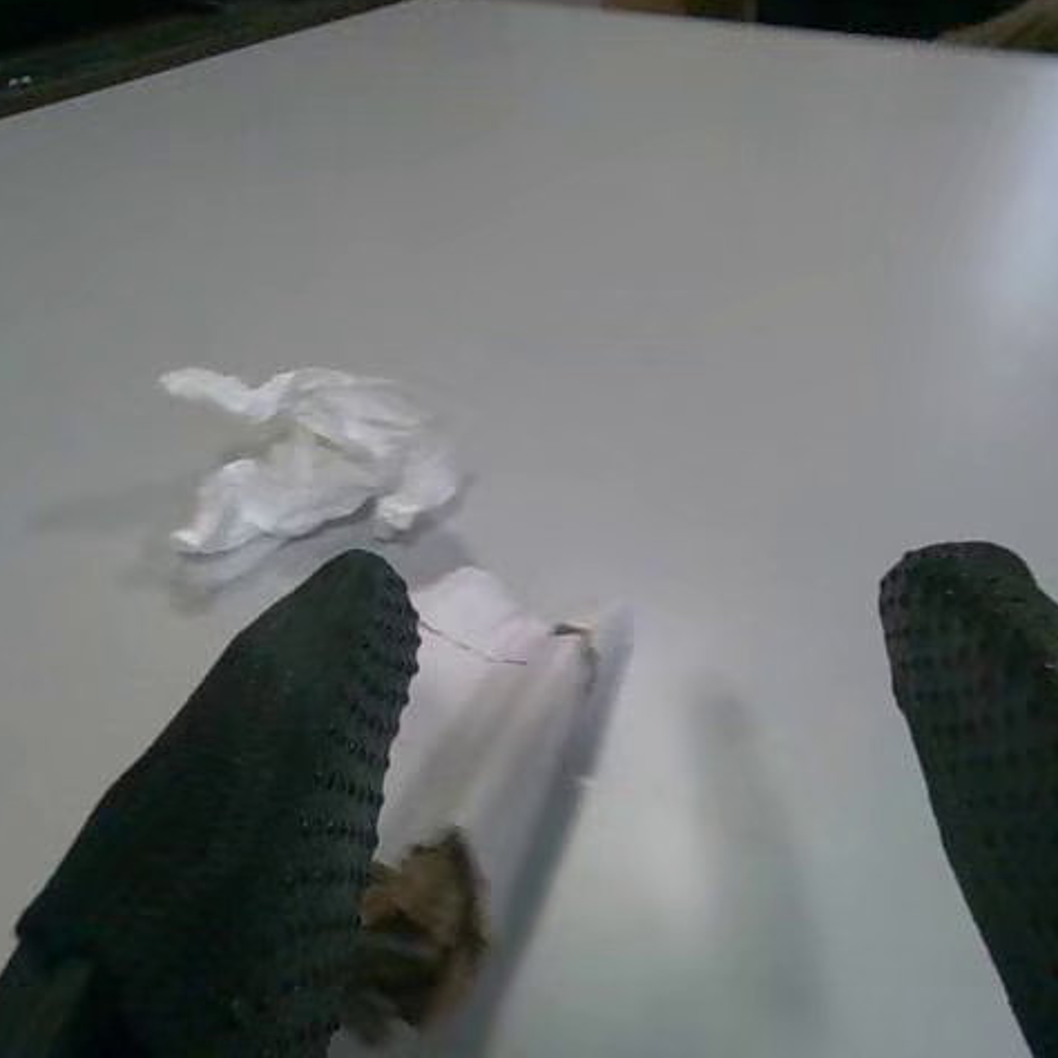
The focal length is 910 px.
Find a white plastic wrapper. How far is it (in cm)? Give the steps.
Location: (347, 445)
Endpoints: (306, 369), (317, 527)
Size in the image = sqrt((317 - 306)**2 + (527 - 369)**2) = 158 px
Real size ~ 4.1 cm
Distance = focal length * real size / size in the image = 910 * 4.1 / 158 = 23.6 cm
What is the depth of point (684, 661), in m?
0.212
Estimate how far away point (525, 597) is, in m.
0.232
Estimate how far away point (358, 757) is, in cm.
7.9
